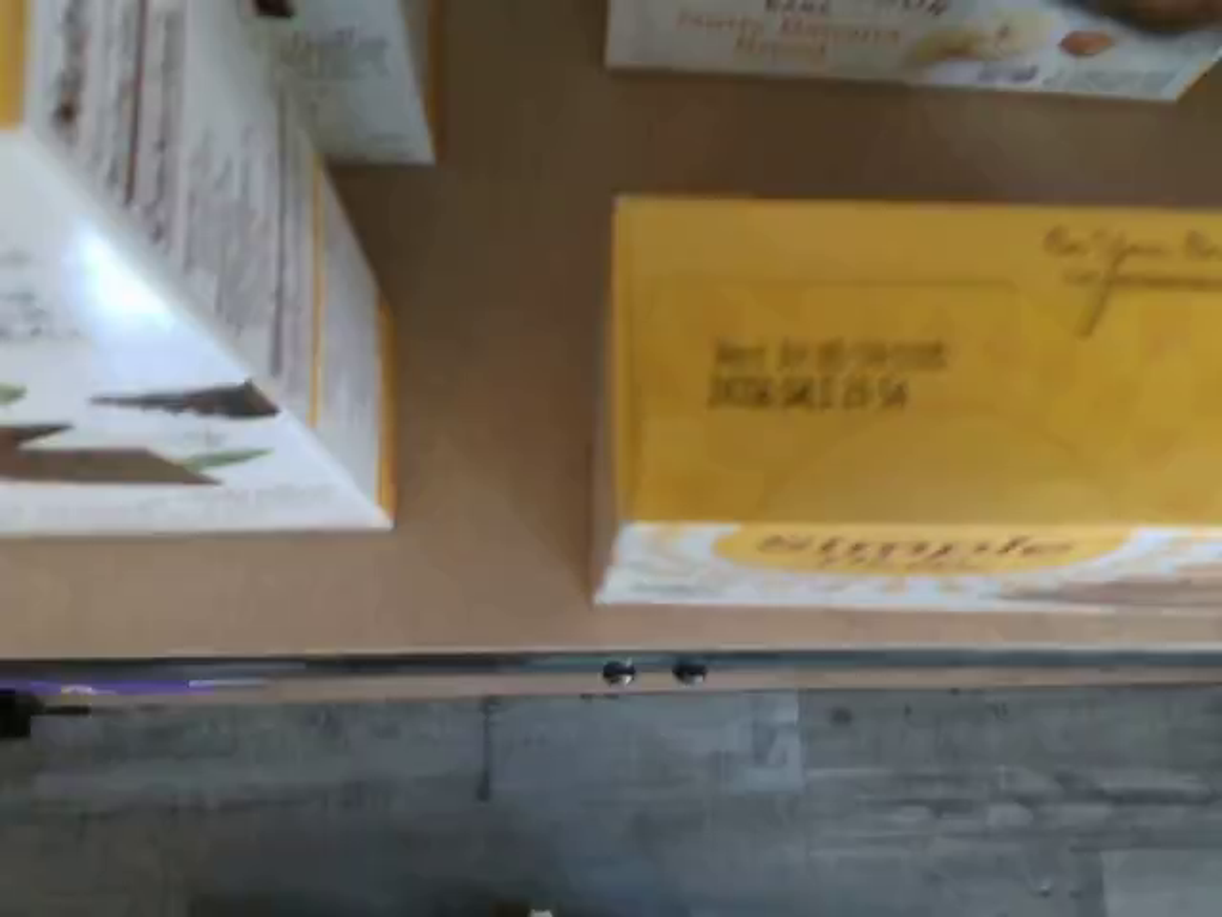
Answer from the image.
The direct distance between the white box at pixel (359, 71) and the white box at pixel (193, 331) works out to 139 mm.
